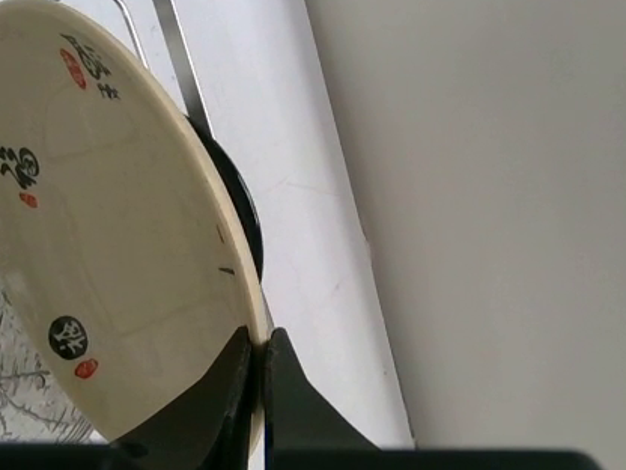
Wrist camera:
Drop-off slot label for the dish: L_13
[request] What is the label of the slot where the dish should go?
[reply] The dish should go to slot L_13.
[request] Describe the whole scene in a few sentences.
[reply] A dark two-fingered gripper holds the rim of a cream dish decorated with black and red markings. Behind it are a dark curved object and some metal bars against a white surface. A plain, pale grey surface fills the right side of the view.
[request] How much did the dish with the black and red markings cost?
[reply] I can't tell its price from the photo.
[request] Distance from camera to point (x=408, y=91) minus distance to point (x=167, y=35): what is it (mm)? Roughly is fine. Spell it out.
[reply] Two hundred fifty-five millimetres.
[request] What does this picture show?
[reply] It shows a black gripper grasping the edge of a cream dish with black and red designs, near a white surface.
[request] Compute the depth of point (x=206, y=383) in camera coordinates. [mm] Roughly is fine. Spell it out.
[reply] One hundred two millimetres.
[request] Would you say point (x=124, y=211) lies more than 87 millimetres from where the camera is? Answer yes or no.
[reply] Yes.
[request] which one closer to camera, point (x=483, y=26) or the cream-tan plate at pixel (x=91, y=222)?
[reply] The cream-tan plate at pixel (x=91, y=222).
